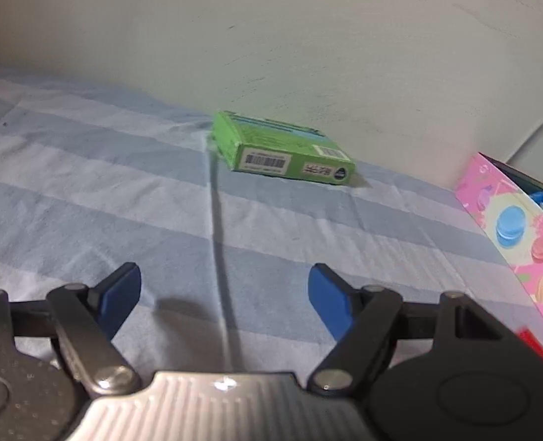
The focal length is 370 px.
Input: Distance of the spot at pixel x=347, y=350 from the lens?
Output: 74 millimeters
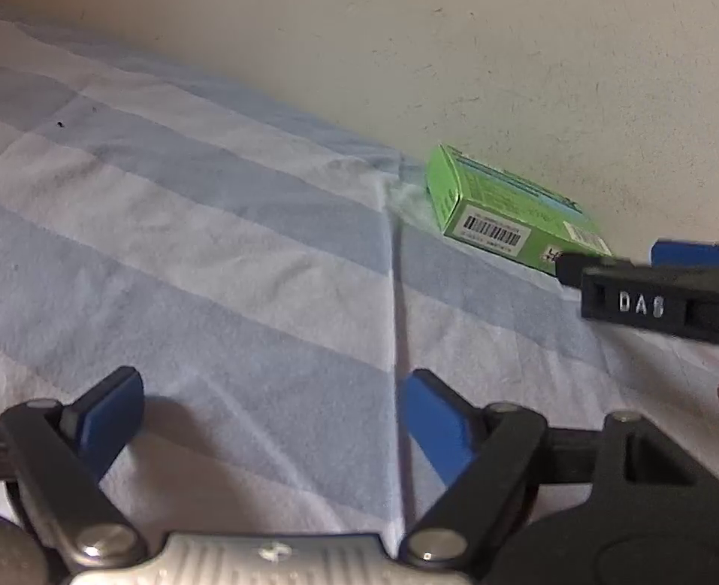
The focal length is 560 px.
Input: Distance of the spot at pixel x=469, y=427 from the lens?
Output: 110 millimeters
